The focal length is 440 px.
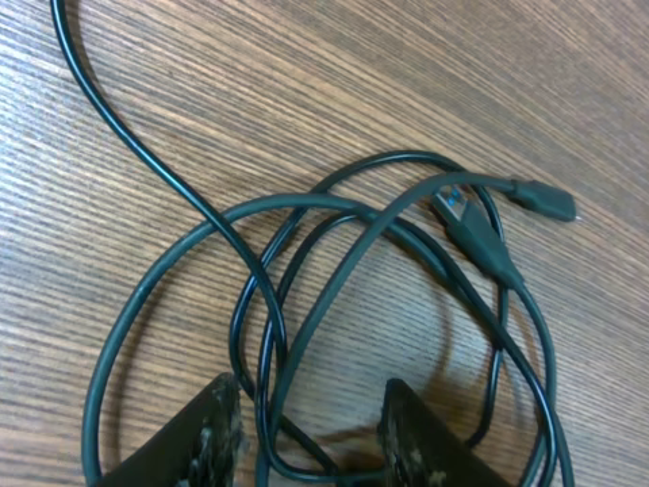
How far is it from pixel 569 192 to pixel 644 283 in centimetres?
6.2

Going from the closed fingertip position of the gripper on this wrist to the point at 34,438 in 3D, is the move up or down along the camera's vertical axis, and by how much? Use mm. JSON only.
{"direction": "down", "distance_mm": 18}

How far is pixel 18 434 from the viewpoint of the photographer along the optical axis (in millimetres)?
113

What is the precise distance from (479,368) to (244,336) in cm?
9.3

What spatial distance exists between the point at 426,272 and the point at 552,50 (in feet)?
0.35

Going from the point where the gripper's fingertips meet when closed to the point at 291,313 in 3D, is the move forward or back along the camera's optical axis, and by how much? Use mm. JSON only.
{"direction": "forward", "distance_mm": 45}

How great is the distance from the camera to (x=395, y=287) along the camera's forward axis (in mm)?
154

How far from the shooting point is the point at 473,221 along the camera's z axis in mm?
158

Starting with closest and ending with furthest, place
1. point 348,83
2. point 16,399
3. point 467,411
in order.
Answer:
point 16,399
point 348,83
point 467,411

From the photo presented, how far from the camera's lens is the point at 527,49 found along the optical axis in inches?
6.91

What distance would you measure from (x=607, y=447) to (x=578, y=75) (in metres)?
0.16

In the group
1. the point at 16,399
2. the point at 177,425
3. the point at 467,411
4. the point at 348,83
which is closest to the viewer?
the point at 177,425

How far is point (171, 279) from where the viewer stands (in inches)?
4.98

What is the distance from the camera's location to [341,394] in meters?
0.15

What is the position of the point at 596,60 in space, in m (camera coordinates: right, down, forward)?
(0.118, -0.079, 0.190)

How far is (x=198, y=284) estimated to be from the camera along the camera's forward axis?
0.13m

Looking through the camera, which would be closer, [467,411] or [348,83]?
[348,83]

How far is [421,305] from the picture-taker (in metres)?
0.16

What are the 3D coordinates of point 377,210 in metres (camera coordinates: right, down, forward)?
(0.018, -0.011, 0.147)

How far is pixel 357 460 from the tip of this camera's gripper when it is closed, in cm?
6.9

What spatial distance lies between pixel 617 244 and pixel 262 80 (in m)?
0.17

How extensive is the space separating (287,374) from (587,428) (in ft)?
0.47

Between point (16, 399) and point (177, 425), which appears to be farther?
point (16, 399)

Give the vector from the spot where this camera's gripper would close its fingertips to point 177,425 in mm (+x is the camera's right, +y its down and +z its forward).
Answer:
(-21, -5, -26)

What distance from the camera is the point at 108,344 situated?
0.12m

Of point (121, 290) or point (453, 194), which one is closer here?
point (121, 290)

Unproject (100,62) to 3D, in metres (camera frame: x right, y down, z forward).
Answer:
(-0.062, -0.050, 0.119)
